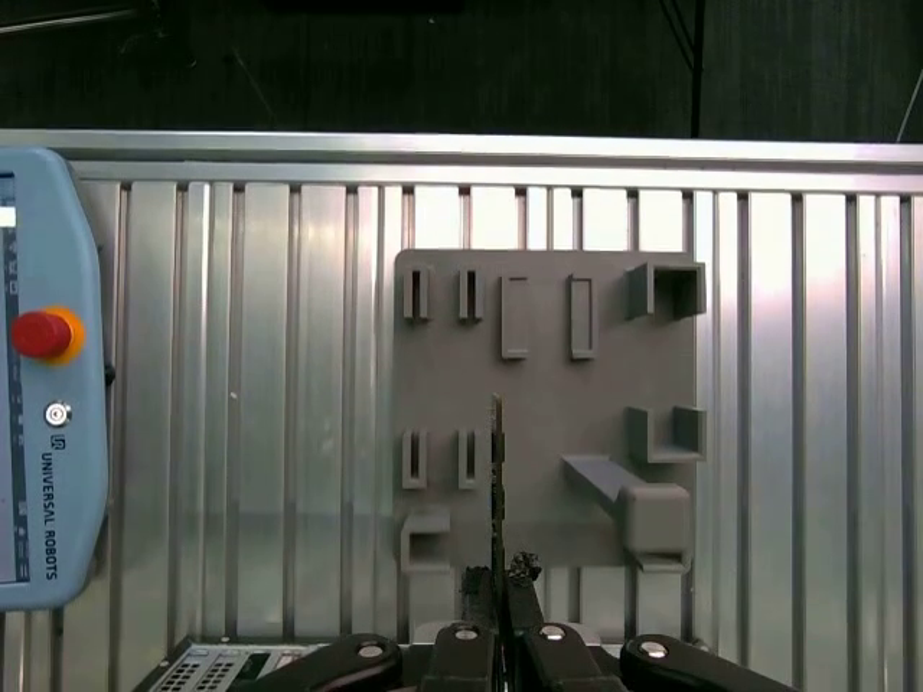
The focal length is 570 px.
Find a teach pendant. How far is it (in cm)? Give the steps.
Position in the image: (43, 391)
Opposite edges: (54, 152), (54, 607)
Size in the image = 607 - 152 = 455 px
True size ≈ 28.9 cm
Distance = focal length × true size / size in the image = 570 × 28.9 / 455 = 36.2 cm
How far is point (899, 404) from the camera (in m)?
0.403
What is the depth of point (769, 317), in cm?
40.2
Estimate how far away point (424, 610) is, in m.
0.391
